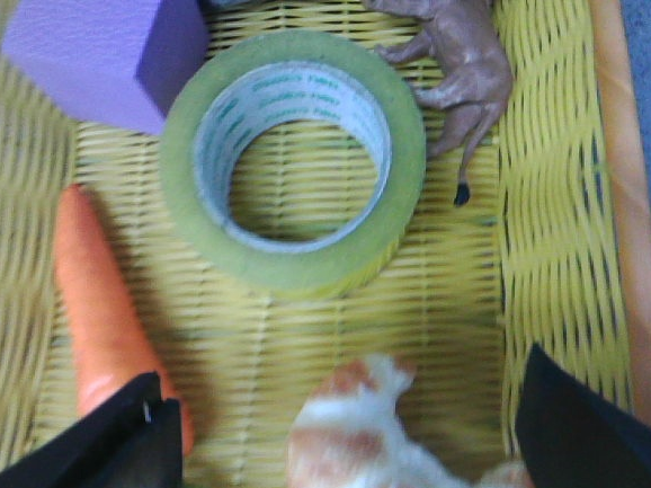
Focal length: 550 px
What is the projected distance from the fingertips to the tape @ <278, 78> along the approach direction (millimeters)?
160 mm
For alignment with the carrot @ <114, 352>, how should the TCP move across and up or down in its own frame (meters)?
left by 0.093 m, down by 0.045 m
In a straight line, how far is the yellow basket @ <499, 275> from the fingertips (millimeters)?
169 mm
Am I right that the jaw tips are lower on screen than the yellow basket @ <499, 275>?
yes
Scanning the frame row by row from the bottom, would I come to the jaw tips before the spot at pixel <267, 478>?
no
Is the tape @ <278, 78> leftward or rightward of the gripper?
left
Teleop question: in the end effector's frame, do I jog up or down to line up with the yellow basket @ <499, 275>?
down
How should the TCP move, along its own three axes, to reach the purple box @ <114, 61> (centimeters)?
left by 9.5 cm, up by 6.6 cm, forward by 14.6 cm
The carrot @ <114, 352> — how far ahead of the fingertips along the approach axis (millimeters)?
101 mm
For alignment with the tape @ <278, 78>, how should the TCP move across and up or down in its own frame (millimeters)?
left by 29 mm, up by 59 mm
